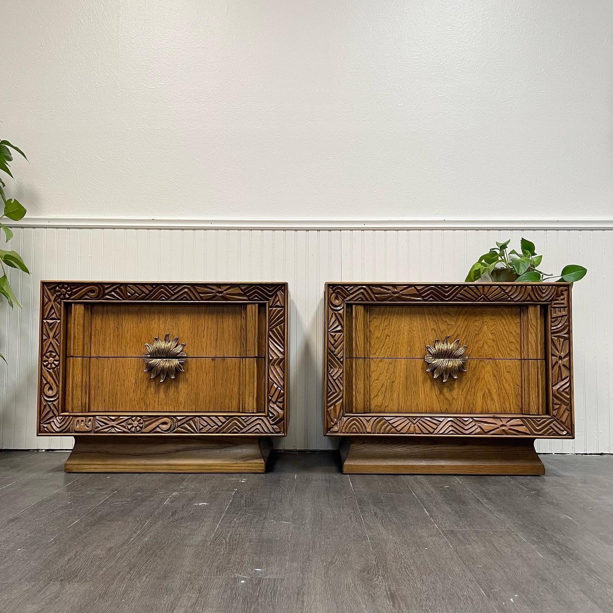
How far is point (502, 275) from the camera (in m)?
1.423
